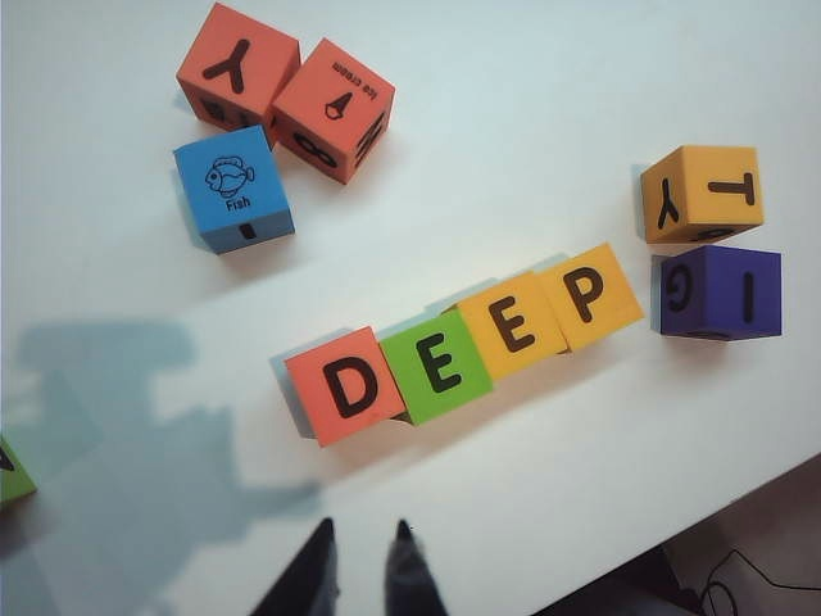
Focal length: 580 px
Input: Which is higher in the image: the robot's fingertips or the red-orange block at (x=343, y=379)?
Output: The red-orange block at (x=343, y=379).
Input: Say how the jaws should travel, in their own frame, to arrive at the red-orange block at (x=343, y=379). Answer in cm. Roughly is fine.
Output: 3 left; 11 down; 19 forward
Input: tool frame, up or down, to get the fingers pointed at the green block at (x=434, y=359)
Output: down
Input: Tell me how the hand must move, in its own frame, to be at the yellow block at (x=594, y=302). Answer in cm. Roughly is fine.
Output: 11 right; 8 down; 24 forward
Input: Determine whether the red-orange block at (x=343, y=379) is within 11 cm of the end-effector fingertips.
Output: Nope.
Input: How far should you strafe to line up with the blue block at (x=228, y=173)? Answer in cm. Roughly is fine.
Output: 10 left
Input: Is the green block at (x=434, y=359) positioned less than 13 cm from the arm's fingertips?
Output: Nope.
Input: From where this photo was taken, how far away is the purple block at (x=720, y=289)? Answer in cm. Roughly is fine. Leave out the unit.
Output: 35
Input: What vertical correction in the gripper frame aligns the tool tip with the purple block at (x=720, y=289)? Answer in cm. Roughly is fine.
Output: 8 down
